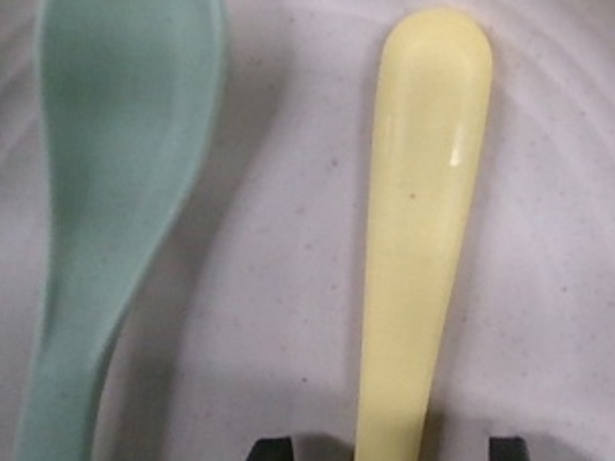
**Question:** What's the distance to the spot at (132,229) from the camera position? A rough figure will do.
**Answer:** It's roughly 6 inches from the lens.

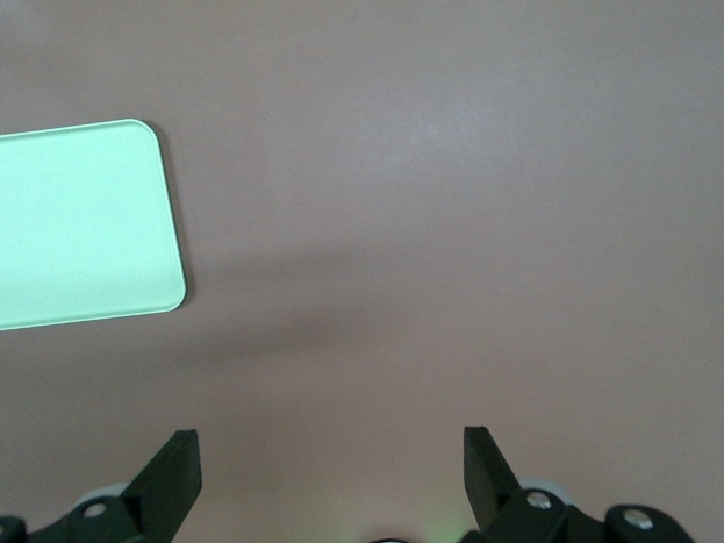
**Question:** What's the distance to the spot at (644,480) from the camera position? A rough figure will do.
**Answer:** It's roughly 27 inches from the lens.

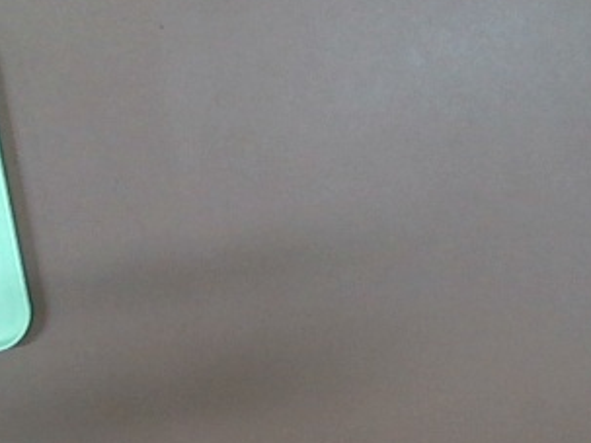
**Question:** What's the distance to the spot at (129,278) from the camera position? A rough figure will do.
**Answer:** It's roughly 25 inches from the lens.

